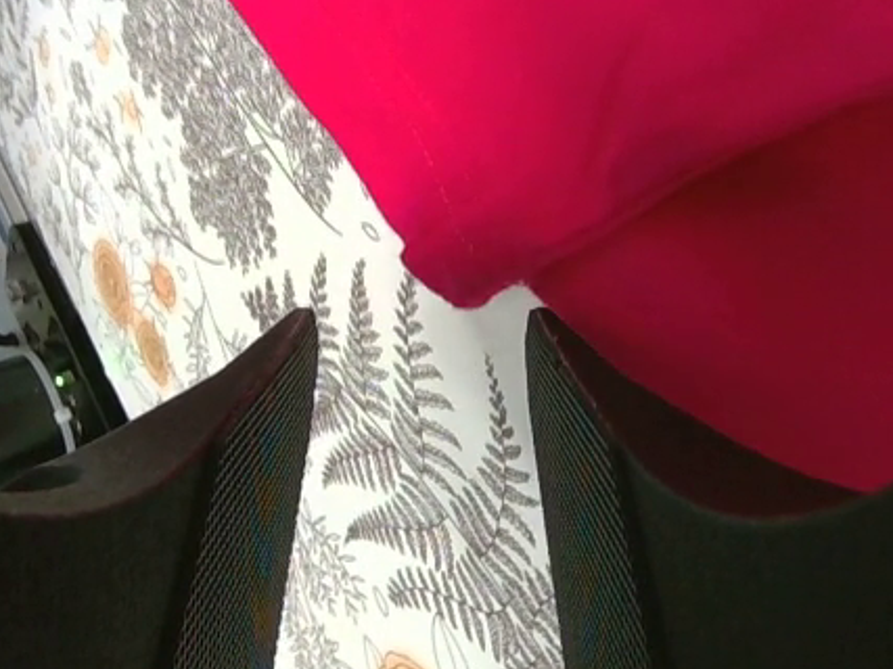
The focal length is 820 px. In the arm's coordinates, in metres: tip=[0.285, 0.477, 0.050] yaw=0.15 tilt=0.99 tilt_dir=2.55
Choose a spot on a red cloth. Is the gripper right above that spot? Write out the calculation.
Red cloth: pixel (684, 17)
Going straight down, the gripper lands at: (460, 312)
Offset right in the picture ≈ 0.043 m
Offset up in the picture ≈ 0.055 m
Picture right, in the arm's axes = (cos(yaw), sin(yaw)) = (cos(0.15), sin(0.15)) = (0.989, 0.149)
Picture up, in the arm's axes = (-sin(yaw), cos(yaw)) = (-0.149, 0.989)
Move = offset right × picture right + offset up × picture up = 0.043 × (0.989, 0.149) + 0.055 × (-0.149, 0.989) = (0.034, 0.061) m
Goal = tip + move = (0.285, 0.477) + (0.034, 0.061) = (0.319, 0.538) m
Distance to move = √(0.034² + 0.061²) = 0.070 m
Lined up (within 0.02 m)? 0.070 ≥ 0.02, so no
